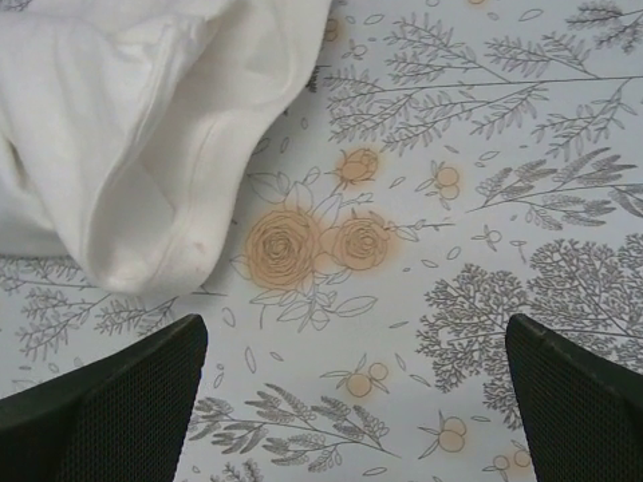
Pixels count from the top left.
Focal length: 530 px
1. Looking at this photo, what's the depth of the surface at (259, 130)?
Approx. 9.6 in.
2. Which is further into the scene, the surface at (421, 461) or the surface at (523, 330)?
The surface at (421, 461).
3. What's the depth of the surface at (422, 196) in this frame?
Approx. 9.9 in.
